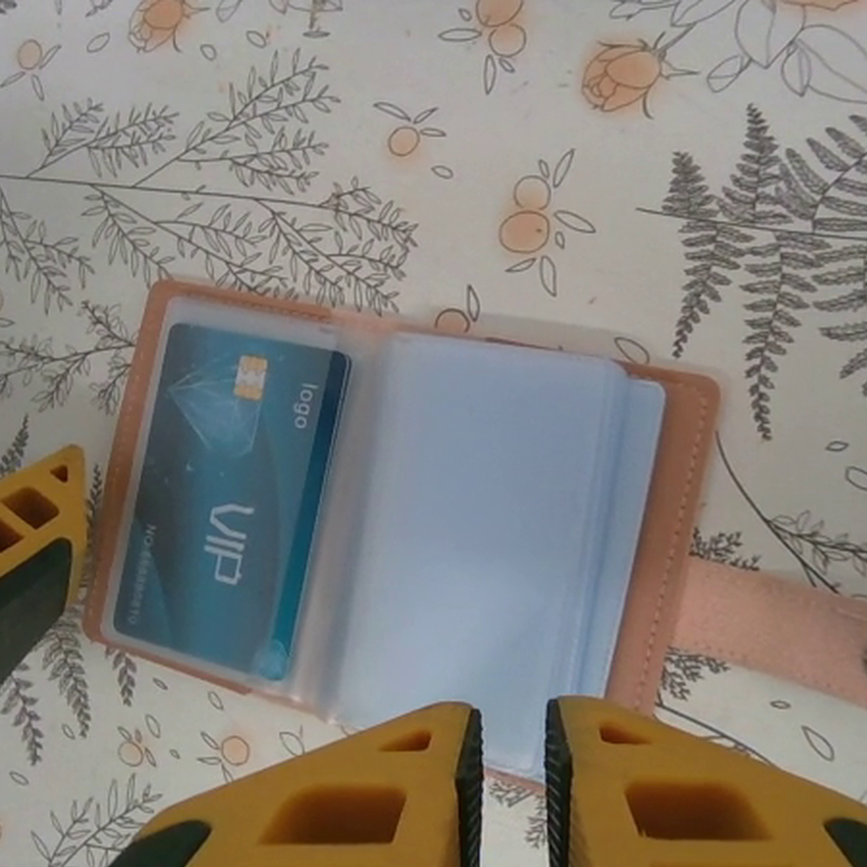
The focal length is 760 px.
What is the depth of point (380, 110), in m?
0.203
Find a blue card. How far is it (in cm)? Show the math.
Location: (245, 413)
Endpoints: (193, 657), (259, 336)
Apparent span = √((259 - 193)² + (657 - 336)²) = 328 px
True span ≈ 8.7 cm
Distance from the camera = focal length × true span / apparent span = 760 × 8.7 / 328 = 20.2 cm
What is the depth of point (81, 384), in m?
0.224
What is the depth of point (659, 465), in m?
0.177
